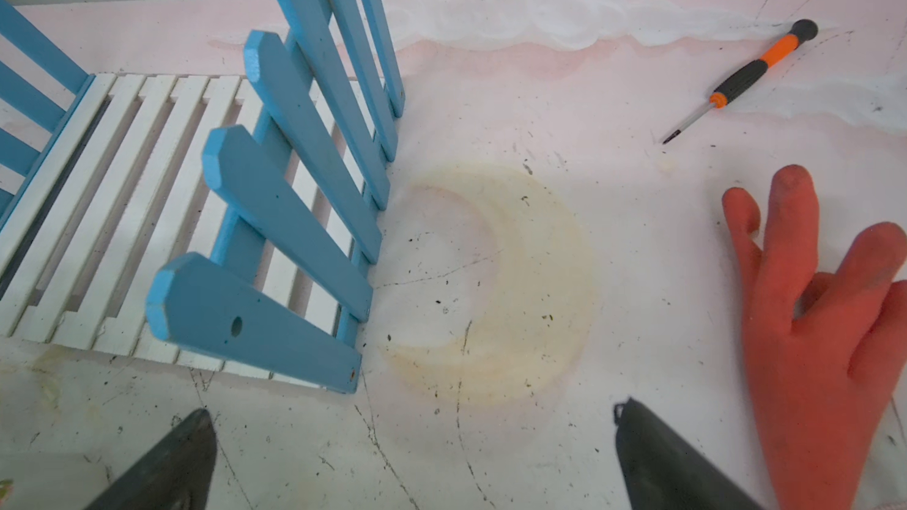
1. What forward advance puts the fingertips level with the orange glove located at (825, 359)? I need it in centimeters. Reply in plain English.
Moving straight along its axis, the tool tip reaches the level of the orange glove located at (825, 359) after 7.8 cm.
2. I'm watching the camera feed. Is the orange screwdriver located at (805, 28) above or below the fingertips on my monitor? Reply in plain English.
The orange screwdriver located at (805, 28) appears above the fingertips in the shot.
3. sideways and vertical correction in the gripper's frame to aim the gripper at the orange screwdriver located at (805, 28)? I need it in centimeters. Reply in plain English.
The sideways and vertical offset from the gripper's axis to the orange screwdriver located at (805, 28) is 27.9 cm right and 5.7 cm up.
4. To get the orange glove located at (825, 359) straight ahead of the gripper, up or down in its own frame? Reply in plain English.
For pointing at the orange glove located at (825, 359), the required vertical shift in gripper coordinates is down.
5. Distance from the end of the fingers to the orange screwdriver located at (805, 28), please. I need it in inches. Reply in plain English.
From the end effector fingertips to the orange screwdriver located at (805, 28) it is 14.9 in.
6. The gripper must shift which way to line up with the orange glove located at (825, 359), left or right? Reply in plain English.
Compared with the jaws, the orange glove located at (825, 359) is off to the right.
